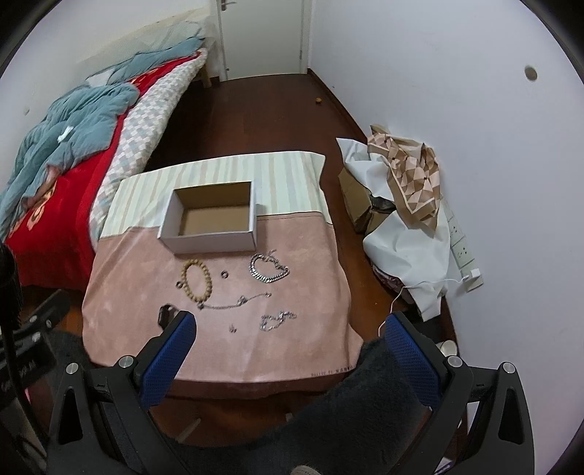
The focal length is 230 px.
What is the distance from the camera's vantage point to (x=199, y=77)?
5.634ft

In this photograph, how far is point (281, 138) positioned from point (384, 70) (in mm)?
768

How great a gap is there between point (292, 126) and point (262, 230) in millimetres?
1215

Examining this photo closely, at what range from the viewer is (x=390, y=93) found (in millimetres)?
838

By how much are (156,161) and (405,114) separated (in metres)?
1.48

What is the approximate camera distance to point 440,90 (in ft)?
1.72

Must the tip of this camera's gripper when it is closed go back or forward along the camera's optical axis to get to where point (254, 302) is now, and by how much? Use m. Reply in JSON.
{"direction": "forward", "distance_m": 0.262}

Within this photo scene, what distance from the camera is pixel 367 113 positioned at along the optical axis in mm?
1125

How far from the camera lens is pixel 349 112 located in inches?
53.28

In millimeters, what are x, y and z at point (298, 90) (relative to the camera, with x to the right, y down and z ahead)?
(70, -1442, 1692)

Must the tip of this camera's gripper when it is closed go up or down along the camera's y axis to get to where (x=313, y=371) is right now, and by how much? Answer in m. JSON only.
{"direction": "down", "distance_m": 0.169}

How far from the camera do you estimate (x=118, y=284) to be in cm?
39.0

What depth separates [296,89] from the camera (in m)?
1.70

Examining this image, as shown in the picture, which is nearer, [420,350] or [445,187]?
[420,350]

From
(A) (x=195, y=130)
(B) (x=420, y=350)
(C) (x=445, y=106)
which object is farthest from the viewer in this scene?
(A) (x=195, y=130)

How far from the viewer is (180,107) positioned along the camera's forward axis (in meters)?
1.59

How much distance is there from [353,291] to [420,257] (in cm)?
29.6

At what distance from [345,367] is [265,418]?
530mm

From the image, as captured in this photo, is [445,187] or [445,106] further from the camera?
[445,187]

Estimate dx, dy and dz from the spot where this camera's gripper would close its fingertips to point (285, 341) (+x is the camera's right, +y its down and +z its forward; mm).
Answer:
(-8, 121, 231)

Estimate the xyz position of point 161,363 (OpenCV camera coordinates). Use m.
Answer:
(-0.050, 0.044, 0.069)

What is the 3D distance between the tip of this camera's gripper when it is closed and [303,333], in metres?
0.26

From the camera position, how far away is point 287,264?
42.7cm

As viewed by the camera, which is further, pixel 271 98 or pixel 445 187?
pixel 271 98

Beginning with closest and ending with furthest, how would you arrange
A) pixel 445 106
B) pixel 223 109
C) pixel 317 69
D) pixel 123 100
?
1. pixel 445 106
2. pixel 123 100
3. pixel 223 109
4. pixel 317 69

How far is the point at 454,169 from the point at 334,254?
0.60m

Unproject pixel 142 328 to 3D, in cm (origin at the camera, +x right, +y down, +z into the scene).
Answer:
(-29.0, 15.7, 35.3)
